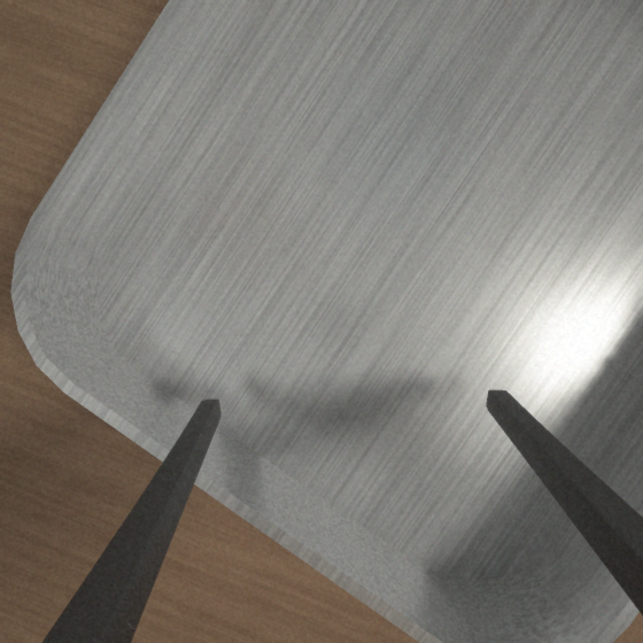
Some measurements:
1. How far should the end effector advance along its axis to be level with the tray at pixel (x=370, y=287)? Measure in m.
Around 0.032 m to go.
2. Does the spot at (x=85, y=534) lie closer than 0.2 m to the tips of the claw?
yes
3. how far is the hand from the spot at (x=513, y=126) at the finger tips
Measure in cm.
The gap is 11.5 cm.
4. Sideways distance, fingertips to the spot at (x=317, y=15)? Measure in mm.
From here, 11 mm to the left.
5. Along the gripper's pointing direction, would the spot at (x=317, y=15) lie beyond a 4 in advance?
no
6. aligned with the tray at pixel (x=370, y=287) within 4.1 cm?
yes
